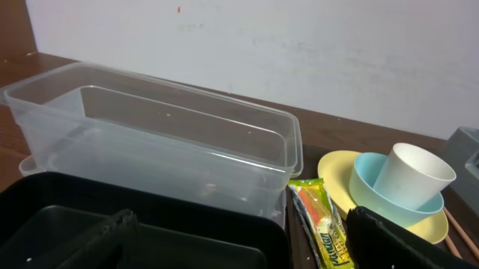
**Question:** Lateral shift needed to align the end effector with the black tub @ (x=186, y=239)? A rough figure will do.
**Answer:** 0.06 m left

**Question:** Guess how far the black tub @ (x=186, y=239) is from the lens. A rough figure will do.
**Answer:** approx. 0.25 m

